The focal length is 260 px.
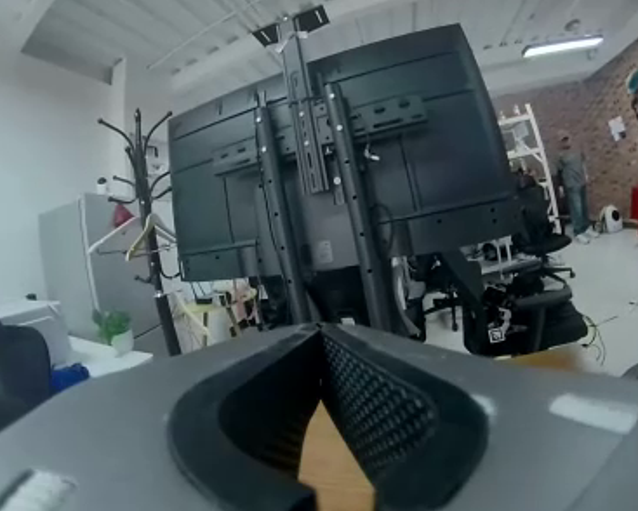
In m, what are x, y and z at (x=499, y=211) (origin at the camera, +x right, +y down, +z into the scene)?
(0.478, -0.100, 0.604)

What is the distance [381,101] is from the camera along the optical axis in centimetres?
58.7

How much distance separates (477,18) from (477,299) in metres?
2.81

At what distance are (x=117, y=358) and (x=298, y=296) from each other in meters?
0.78

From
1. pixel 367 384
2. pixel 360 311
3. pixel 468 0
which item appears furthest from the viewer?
pixel 468 0

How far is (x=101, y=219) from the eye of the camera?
1141mm

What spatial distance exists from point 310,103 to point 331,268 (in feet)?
1.53

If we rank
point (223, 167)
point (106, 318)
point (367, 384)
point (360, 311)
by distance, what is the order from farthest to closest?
point (360, 311), point (106, 318), point (223, 167), point (367, 384)

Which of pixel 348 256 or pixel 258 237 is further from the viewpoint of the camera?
pixel 258 237

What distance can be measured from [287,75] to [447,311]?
2.54 meters

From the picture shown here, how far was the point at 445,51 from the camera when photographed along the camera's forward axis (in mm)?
583

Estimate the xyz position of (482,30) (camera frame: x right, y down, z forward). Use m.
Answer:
(1.879, -2.423, 1.944)

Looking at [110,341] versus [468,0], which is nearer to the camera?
[110,341]

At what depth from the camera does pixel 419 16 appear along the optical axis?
5.642 ft

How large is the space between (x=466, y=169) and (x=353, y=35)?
228.1cm

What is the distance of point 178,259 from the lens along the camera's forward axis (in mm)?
945

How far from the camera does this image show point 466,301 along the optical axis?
3.697ft

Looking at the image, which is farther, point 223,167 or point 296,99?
point 223,167

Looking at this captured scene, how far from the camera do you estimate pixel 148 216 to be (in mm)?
877

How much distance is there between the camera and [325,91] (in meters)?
0.58

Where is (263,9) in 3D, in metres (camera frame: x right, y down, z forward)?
(-0.452, -1.904, 1.462)

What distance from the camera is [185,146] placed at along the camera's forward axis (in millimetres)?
875

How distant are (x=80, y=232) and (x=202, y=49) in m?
1.93
